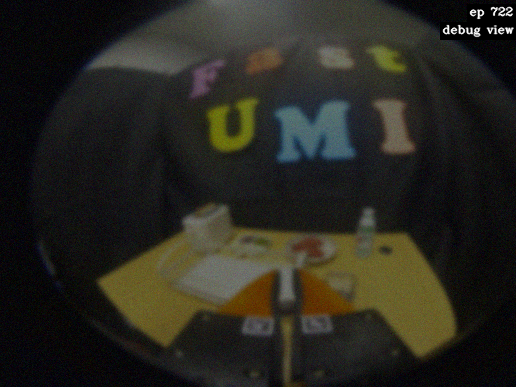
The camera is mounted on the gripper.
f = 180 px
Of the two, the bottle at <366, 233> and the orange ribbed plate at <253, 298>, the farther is the bottle.
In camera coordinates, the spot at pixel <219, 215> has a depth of 73 centimetres.
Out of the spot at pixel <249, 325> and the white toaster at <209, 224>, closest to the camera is the spot at pixel <249, 325>.
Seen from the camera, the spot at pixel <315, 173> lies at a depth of 72 centimetres.
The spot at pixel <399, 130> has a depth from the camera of 52 centimetres.
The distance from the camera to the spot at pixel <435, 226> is 52 centimetres.
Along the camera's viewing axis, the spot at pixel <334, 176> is 69 centimetres out.
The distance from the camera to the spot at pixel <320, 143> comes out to 68 centimetres.
